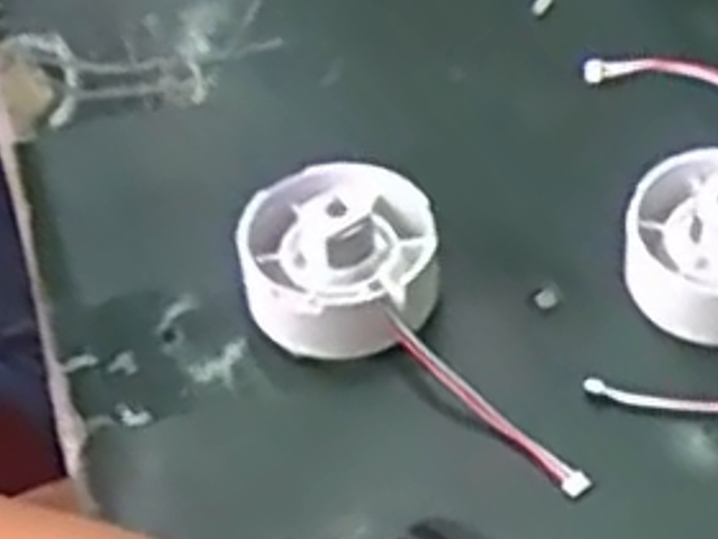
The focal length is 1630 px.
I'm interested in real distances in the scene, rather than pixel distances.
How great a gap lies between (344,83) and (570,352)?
142mm

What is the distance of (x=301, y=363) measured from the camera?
460 millimetres

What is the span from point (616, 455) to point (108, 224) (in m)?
0.198

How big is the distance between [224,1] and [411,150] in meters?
0.096

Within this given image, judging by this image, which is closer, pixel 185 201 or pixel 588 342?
pixel 588 342

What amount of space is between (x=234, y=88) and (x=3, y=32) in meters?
0.082

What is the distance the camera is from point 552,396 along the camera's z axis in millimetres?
448

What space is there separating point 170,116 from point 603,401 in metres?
0.192

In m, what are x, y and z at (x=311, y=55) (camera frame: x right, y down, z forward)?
(-0.016, -0.071, 0.551)

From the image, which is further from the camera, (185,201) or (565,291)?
(185,201)

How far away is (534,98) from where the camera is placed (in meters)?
0.546

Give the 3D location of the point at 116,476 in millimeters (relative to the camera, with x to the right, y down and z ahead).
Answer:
(-67, 57, 455)

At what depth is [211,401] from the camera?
0.459 m

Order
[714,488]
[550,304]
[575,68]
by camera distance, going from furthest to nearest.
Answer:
[575,68] > [550,304] > [714,488]

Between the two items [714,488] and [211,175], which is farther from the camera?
[211,175]

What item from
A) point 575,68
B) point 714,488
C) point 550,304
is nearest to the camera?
point 714,488

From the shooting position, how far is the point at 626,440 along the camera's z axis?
440 millimetres

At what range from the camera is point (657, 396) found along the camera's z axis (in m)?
0.447

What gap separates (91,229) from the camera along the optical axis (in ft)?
1.789

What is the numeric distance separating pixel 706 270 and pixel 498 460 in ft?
0.263

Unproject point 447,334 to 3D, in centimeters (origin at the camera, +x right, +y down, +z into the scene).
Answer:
(2.6, 1.9, 47.5)

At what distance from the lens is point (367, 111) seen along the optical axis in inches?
21.56

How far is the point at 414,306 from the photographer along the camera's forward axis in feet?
1.497
